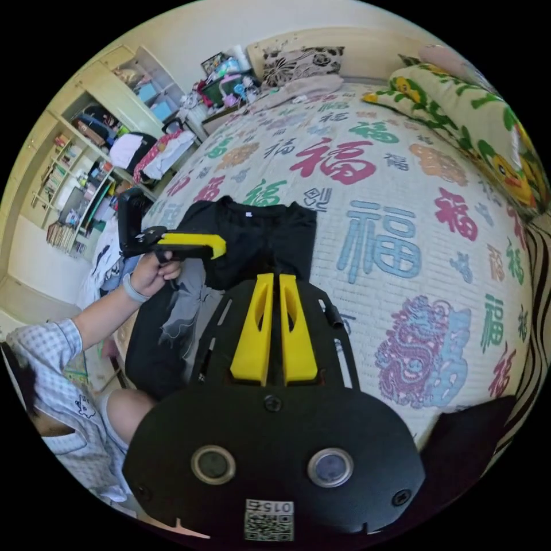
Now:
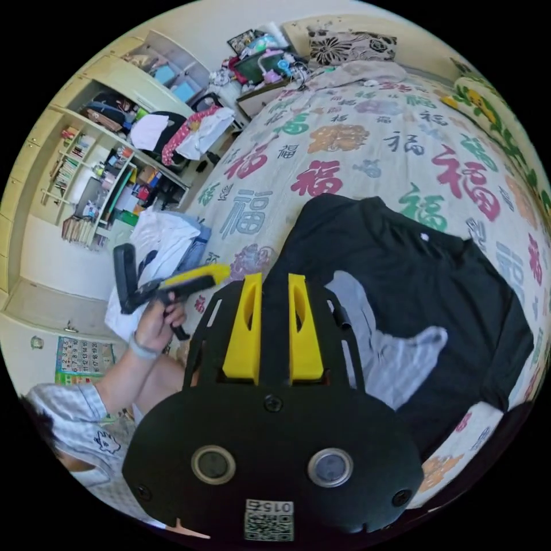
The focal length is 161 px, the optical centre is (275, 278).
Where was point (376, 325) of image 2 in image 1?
[204, 281]
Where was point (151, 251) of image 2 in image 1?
[106, 247]
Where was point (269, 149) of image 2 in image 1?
[194, 172]
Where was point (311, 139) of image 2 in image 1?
[220, 161]
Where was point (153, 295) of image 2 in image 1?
moved
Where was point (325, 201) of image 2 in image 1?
[197, 206]
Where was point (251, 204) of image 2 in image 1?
[171, 215]
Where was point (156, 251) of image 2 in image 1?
[109, 247]
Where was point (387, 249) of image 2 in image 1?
[221, 229]
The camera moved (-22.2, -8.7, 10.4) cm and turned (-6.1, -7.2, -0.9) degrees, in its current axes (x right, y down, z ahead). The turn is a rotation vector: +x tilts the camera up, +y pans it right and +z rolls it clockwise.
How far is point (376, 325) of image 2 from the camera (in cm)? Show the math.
Match in image 1: (204, 281)
Lens distortion: too large to triangulate
Depth by eye ≈ 18.0 cm
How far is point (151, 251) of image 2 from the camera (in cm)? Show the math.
Match in image 1: (106, 247)
Lens distortion: too large to triangulate
Depth by eye ≈ 27.6 cm
